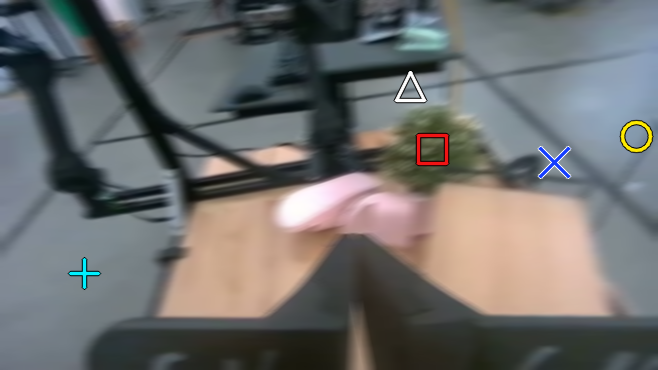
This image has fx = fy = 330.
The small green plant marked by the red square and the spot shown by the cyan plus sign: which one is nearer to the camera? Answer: the small green plant marked by the red square
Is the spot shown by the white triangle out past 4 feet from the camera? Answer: yep
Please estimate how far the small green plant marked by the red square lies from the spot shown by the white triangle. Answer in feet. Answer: 8.6 feet
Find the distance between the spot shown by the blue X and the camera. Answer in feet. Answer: 6.6 feet
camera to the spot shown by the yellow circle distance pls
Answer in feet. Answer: 6.8 feet
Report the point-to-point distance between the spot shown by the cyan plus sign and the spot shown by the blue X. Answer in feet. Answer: 9.4 feet
